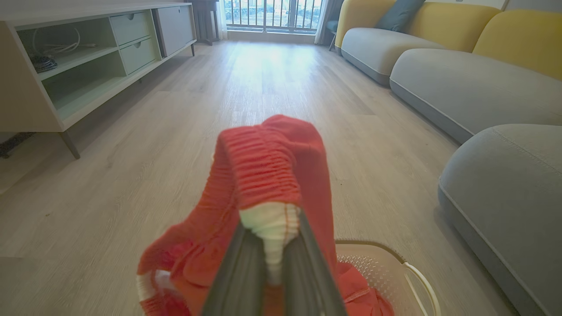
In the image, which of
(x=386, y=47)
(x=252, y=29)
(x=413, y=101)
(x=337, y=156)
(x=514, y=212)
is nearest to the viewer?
(x=514, y=212)

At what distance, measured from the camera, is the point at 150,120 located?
1.19m

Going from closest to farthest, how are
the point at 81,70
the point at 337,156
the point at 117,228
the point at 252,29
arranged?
the point at 117,228 < the point at 337,156 < the point at 81,70 < the point at 252,29

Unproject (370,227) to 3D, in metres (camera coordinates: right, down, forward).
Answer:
(0.293, 0.242, 0.679)

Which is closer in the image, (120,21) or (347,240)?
(347,240)

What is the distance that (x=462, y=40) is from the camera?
1.59 meters

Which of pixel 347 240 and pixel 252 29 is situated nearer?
pixel 347 240

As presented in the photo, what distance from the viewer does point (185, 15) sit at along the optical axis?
1.91 metres

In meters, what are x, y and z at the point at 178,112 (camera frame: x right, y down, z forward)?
(-0.595, -0.235, 1.281)

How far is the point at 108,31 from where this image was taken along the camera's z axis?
1019mm

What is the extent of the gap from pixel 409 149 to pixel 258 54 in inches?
84.11

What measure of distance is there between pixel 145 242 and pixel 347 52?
255.7cm

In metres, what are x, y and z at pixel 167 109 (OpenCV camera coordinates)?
(-0.676, -0.255, 1.303)

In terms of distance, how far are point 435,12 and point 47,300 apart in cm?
289.9

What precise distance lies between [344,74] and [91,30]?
1876 millimetres

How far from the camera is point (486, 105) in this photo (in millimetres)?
908

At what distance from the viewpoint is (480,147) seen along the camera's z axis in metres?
0.55

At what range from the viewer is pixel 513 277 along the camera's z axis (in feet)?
1.46

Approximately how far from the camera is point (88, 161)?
0.88 metres

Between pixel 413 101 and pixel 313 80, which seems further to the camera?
pixel 313 80

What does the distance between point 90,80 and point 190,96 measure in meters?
0.53

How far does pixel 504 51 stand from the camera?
51.72 inches

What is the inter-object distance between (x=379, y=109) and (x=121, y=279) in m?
1.53
